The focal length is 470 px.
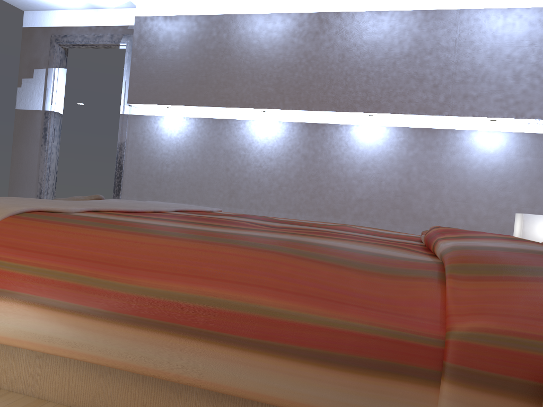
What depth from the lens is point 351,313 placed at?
1027 millimetres

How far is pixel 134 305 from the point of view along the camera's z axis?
1139mm

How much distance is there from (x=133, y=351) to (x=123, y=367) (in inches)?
2.2

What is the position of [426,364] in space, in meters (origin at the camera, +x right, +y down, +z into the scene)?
(0.32, 0.33, 0.97)

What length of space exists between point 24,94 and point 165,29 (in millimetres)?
1899

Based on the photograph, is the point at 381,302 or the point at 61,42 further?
the point at 61,42

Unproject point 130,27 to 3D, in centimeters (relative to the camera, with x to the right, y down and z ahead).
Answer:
(-143, -177, 474)

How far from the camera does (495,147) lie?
12.4 feet

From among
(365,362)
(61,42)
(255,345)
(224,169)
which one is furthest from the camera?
(61,42)

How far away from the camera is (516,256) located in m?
1.04

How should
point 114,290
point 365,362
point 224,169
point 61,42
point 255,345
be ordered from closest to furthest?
1. point 365,362
2. point 255,345
3. point 114,290
4. point 224,169
5. point 61,42

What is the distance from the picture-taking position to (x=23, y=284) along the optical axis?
1.25m

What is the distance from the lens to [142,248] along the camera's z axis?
48.9 inches

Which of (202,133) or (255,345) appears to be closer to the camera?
(255,345)

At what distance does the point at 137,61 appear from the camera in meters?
4.46

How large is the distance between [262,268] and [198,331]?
0.21 meters

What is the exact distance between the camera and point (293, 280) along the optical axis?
1.11 m

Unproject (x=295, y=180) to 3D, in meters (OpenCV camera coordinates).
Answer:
(0.21, -0.21, 4.24)

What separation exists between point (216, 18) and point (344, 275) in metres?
3.68

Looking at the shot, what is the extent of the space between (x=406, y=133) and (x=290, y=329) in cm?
324

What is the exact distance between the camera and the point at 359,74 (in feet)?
12.7

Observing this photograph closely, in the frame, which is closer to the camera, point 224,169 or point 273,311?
point 273,311

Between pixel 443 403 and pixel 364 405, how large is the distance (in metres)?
0.16
